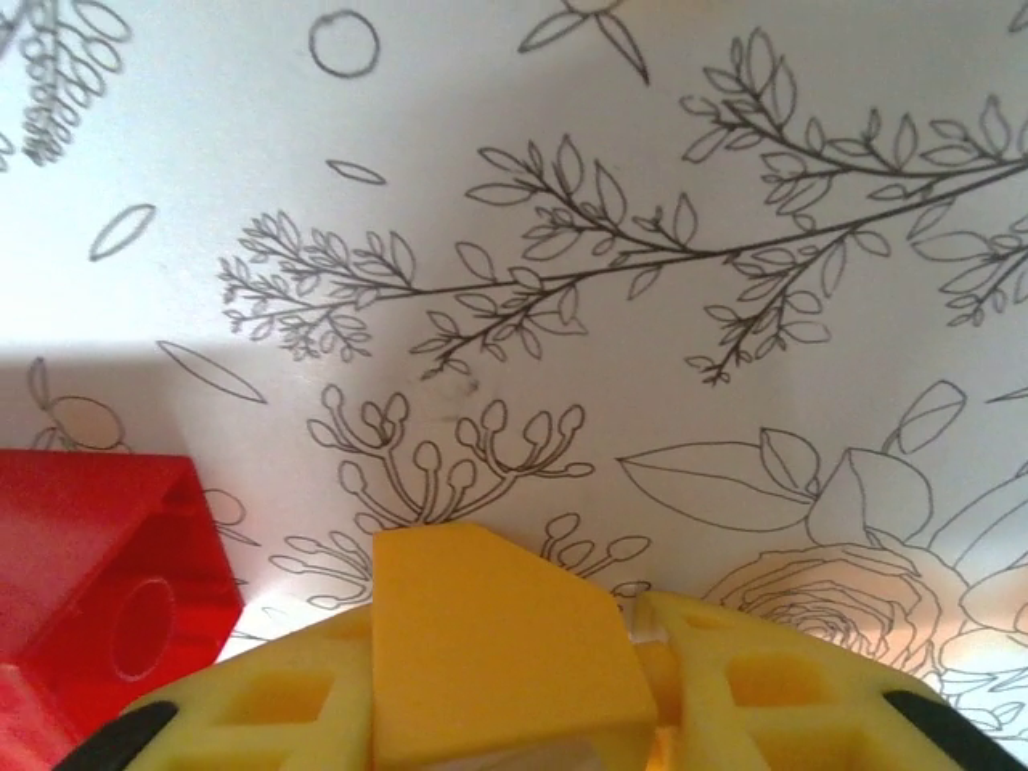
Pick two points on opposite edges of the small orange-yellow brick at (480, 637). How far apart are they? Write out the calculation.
Real size ≈ 2.9 cm
Edges: (373, 653), (621, 617)
Size in pixels = sqrt((621 - 373)^2 + (653 - 617)^2) = 251 px
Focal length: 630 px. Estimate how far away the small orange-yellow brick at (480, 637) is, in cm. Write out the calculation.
Depth = focal length * real size / size in pixels = 630 * 2.9 / 251 = 7.3 cm
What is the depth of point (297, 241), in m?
0.067
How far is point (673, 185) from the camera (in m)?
0.061
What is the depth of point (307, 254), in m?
0.068
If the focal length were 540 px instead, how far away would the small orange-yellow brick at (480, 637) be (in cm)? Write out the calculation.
Depth = focal length * real size / size in pixels = 540 * 2.9 / 251 = 6.2 cm
